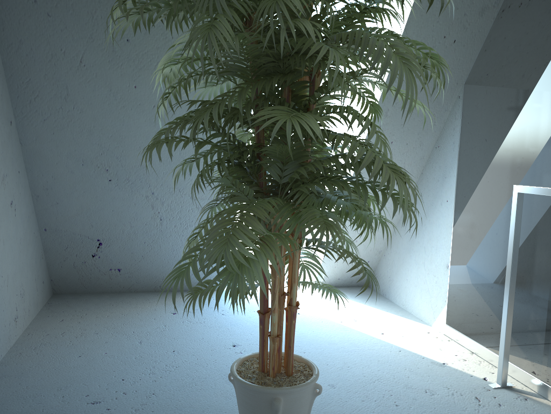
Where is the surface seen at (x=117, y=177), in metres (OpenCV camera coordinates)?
(-0.85, -0.16, 2.57)

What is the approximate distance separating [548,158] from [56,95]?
2.17 metres

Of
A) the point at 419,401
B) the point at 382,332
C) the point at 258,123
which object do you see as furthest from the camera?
the point at 382,332

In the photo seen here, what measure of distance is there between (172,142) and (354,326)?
1821 mm

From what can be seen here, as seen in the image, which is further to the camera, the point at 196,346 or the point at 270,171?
the point at 196,346

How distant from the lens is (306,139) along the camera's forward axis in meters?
1.36

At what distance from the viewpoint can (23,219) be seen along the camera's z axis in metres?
2.42

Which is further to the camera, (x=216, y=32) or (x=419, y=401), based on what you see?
(x=419, y=401)

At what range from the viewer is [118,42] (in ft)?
6.84

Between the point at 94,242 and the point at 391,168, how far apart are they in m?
2.19

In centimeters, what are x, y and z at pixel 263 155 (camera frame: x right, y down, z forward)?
(-4, -16, 147)

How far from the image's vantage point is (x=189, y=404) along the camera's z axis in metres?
1.80

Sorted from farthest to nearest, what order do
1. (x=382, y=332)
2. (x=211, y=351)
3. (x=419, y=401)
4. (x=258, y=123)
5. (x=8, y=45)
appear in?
1. (x=382, y=332)
2. (x=211, y=351)
3. (x=8, y=45)
4. (x=419, y=401)
5. (x=258, y=123)

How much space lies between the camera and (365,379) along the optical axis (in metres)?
2.06

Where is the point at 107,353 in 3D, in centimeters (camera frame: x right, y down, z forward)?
(-78, 68, 223)

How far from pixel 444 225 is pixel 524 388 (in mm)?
932

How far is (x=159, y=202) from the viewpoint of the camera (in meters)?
2.74

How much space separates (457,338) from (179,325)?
1496mm

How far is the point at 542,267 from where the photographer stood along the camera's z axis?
1.98m

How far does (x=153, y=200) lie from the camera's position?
2719 millimetres

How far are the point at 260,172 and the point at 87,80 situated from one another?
3.86ft

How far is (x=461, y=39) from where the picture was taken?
2.34 meters

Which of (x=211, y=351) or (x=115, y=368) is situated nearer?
(x=115, y=368)
